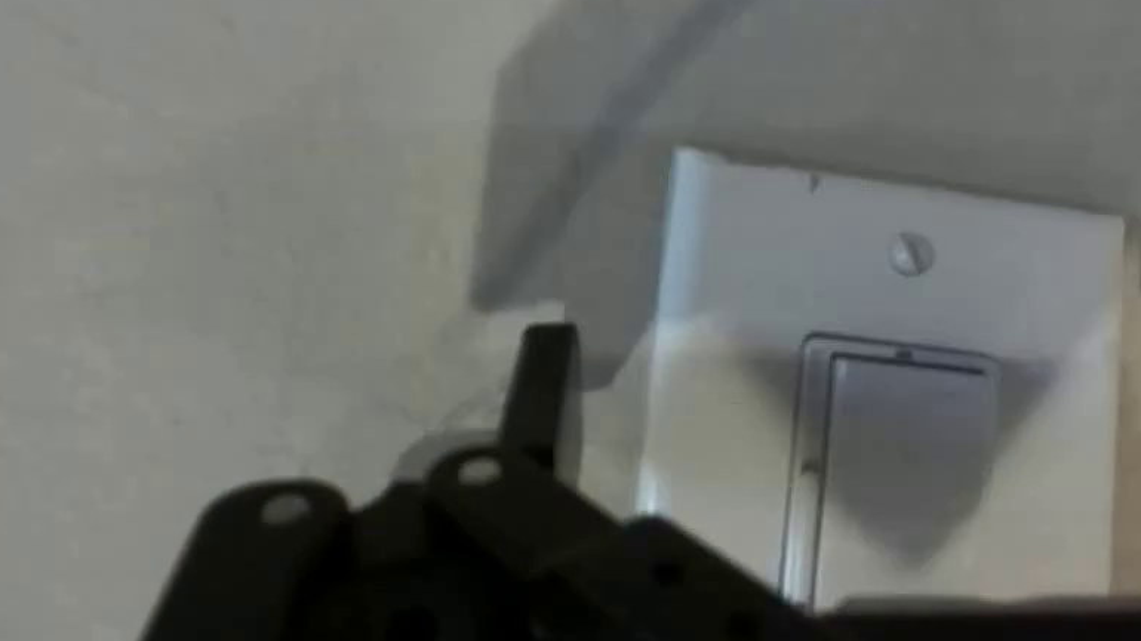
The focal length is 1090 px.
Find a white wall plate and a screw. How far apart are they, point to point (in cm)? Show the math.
White wall plate: pixel (780, 274), depth ~ 17.0 cm
Screw: pixel (912, 252), depth ~ 17.4 cm
Gap across the image ~ 2.2 cm
Depth gap = 17.4 - 17.0 = 0.4 cm
Straight-line distance = sqrt(gap across the image**2 + depth gap**2) = sqrt(2.2**2 + 0.4**2) = 2.2 cm
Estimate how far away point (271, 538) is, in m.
0.102
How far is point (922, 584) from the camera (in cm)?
16.5
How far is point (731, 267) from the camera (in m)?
0.169
